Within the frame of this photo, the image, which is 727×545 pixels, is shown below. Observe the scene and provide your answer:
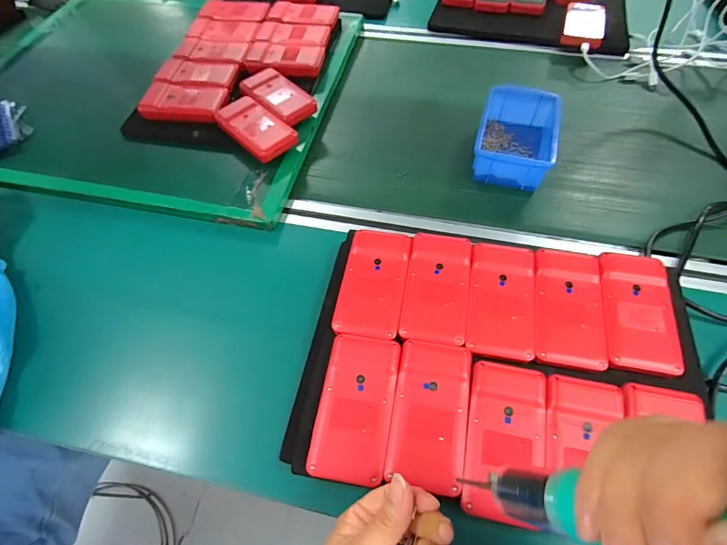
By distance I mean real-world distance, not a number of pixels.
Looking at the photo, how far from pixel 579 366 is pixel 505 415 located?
0.279 ft

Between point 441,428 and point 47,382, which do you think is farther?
point 47,382

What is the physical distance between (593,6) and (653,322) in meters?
0.681

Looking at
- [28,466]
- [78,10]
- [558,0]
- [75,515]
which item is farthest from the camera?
[78,10]

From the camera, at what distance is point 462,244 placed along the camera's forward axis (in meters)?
0.409

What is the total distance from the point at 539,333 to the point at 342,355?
183mm

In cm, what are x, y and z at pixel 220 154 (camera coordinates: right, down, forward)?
(-20.2, -16.6, 56.5)

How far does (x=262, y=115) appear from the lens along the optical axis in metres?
0.562

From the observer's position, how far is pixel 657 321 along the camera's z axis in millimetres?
354

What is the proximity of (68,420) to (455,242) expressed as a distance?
21.59 inches

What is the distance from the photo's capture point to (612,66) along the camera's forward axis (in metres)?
0.674

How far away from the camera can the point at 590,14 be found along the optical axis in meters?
0.714

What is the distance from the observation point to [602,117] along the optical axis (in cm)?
65.2

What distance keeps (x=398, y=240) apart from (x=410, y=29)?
21.90 inches

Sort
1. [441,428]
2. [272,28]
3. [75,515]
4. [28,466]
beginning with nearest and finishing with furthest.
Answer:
[441,428] < [28,466] < [75,515] < [272,28]

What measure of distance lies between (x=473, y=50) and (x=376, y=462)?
73.2cm

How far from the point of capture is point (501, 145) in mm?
567

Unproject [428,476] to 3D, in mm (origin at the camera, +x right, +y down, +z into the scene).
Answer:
(52, 161, 300)

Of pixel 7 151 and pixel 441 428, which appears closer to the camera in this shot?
pixel 441 428

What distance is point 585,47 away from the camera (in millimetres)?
673

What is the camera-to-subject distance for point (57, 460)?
0.512 meters

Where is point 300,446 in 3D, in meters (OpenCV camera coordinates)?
(-0.053, 0.148, 0.328)

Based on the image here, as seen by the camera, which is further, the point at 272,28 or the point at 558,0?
the point at 558,0
